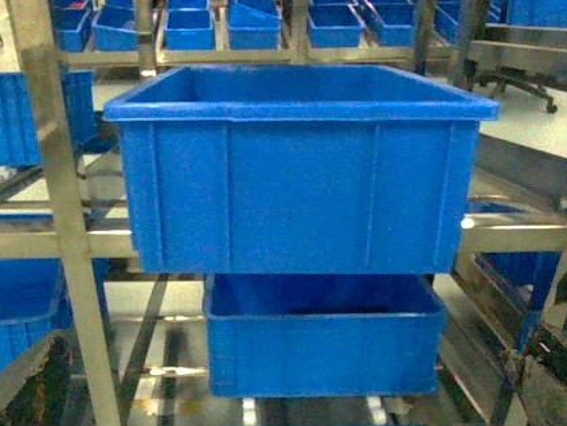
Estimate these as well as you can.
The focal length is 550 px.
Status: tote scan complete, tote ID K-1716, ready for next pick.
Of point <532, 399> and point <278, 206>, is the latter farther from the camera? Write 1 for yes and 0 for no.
1
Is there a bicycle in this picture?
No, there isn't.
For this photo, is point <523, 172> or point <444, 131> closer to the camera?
point <444, 131>
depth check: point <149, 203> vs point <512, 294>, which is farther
point <512, 294>
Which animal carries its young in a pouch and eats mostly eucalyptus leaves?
The koala
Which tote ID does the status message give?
K-1716
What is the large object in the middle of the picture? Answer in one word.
Bin
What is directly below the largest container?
A smaller blue bin
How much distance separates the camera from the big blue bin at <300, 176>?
around 51.0 centimeters
